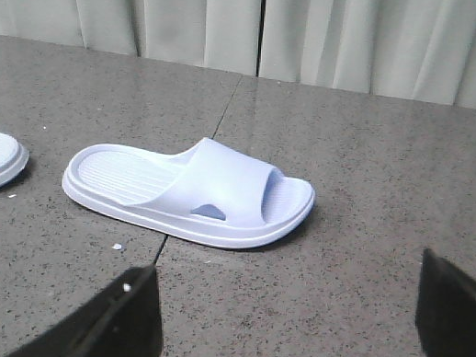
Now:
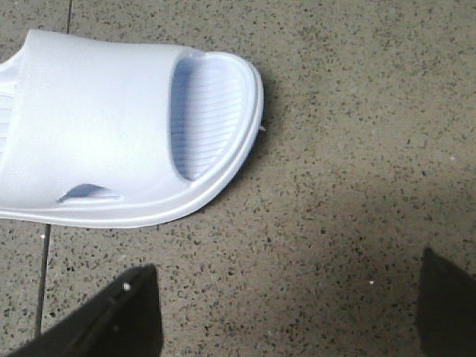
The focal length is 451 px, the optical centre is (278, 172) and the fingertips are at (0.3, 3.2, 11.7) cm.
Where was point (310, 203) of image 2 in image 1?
[330, 263]
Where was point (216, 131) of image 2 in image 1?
[284, 207]
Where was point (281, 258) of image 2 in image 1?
[308, 284]
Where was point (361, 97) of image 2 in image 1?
[367, 224]
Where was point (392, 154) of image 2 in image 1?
[384, 252]
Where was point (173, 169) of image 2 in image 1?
[260, 211]
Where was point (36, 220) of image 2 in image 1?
[162, 229]
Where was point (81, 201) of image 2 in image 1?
[202, 216]
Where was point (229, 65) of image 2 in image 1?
[297, 184]
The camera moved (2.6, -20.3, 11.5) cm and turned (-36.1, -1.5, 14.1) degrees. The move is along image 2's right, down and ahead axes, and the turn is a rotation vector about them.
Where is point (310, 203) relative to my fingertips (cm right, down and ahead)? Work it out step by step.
In image 1: (330, 263)
Lens distortion: small
With the camera's turn undone = (330, 263) rotated by (36.1, 1.5, -14.1) degrees = (332, -52)
Shift in y = -52 - 203 = -255 px
Pixels from centre = -52 - 172 = -224 px
Depth = (focal length · move down - pixels from centre · move ahead) / shift = (451 · (-20.3) - (-224) · 11.5) / (-255) = (-9155.3 - (-2576)) / (-255) = -6579.3 / (-255) = 25.8 cm
Right of the camera = (x - centre x) · depth / focal length = (310 - 278) · 25.8 / 451 = 1.8 cm
Down from the camera = (y - centre y) · depth / focal length = (203 - 172) · 25.8 / 451 = 1.8 cm
Offset = (right, down, depth) - fingertips = (1.8, 1.8, 25.8) - (0.3, 3.2, 11.7) = (1.5, -1.4, 14.1) cm
Would closing now pinch that exact spot? no
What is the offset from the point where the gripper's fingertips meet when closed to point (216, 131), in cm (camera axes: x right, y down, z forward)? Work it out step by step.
In image 1: (284, 207)
Lens distortion: small
With the camera's turn undone = (284, 207) rotated by (36.1, 1.5, -14.1) degrees = (268, -108)
Shift in y = -108 - 131 = -239 px
Pixels from centre = -108 - 172 = -280 px
Depth = (focal length · move down - pixels from centre · move ahead) / shift = (451 · (-20.3) - (-280) · 11.5) / (-239) = (-9155.3 - (-3220)) / (-239) = -5935.3 / (-239) = 24.8 cm
Right of the camera = (x - centre x) · depth / focal length = (216 - 278) · 24.8 / 451 = -3.4 cm
Down from the camera = (y - centre y) · depth / focal length = (131 - 172) · 24.8 / 451 = -2.3 cm
Offset = (right, down, depth) - fingertips = (-3.4, -2.3, 24.8) - (0.3, 3.2, 11.7) = (-3.7, -5.5, 13.1) cm
Would closing now pinch that exact spot? no
